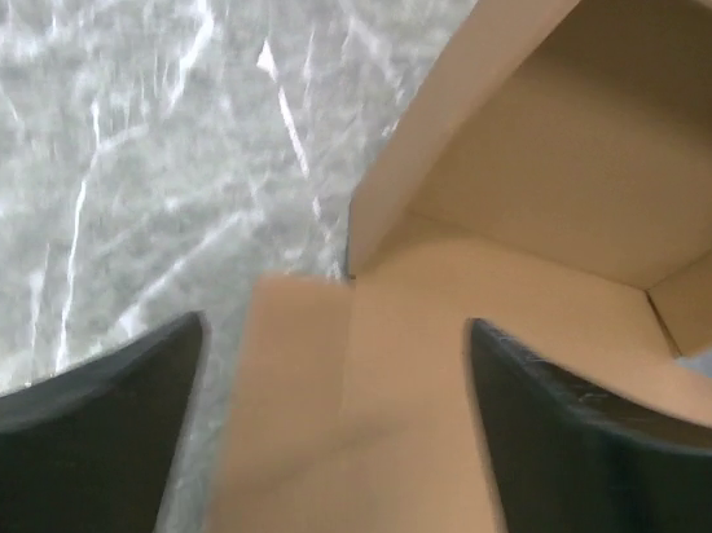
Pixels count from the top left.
<question>I need to know if the spot at 284,396 is closer than 47 centimetres to the camera. Answer in JSON.</question>
<answer>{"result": true}</answer>
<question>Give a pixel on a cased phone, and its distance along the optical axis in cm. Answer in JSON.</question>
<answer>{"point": null, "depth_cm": null}</answer>
<question>Tell me how far into the scene the paper box near 550,174 sits, measured from the camera. Use cm. Answer in JSON.</question>
<answer>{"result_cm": 28.5}</answer>
<question>distance between the spot at 312,255 and the spot at 312,3 (cm)? Answer in JSON.</question>
<answer>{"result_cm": 19.7}</answer>
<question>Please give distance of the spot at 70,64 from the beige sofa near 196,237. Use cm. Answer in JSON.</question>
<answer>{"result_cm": null}</answer>
